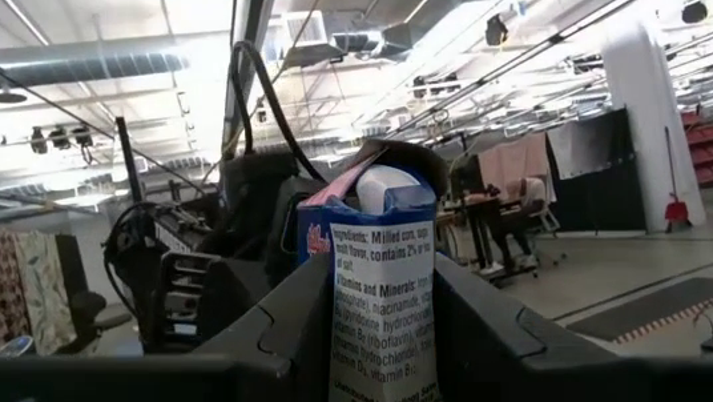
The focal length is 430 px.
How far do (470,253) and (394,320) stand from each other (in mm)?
5292

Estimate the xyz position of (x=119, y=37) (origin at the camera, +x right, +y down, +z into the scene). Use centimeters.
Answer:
(-214.3, -146.9, 371.6)

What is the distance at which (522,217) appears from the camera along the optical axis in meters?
4.981

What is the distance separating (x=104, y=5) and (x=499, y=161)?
4.482 m

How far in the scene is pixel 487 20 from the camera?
4.707 metres

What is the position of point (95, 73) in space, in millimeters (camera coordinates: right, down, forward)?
(-2227, -1081, 3500)

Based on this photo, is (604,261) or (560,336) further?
(604,261)

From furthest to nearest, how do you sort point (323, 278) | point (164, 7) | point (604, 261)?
point (604, 261) > point (164, 7) > point (323, 278)

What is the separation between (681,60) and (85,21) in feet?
21.349

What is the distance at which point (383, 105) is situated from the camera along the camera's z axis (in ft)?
18.361

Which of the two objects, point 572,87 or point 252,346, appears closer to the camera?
point 252,346

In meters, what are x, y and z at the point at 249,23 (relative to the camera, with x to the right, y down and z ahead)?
(-0.612, -1.011, 2.393)

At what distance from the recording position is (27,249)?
4400 millimetres

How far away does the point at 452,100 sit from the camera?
18.457 ft

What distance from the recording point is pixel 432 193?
97mm

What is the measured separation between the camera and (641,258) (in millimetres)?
4528

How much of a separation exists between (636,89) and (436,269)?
6.183m

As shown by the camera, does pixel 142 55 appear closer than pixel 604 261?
Yes

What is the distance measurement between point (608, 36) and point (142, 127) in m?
5.714

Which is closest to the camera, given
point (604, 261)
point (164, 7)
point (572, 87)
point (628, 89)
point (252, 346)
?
point (252, 346)

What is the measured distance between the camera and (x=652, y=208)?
5.283m

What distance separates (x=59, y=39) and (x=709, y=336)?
5.304m

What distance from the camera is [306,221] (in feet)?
0.355
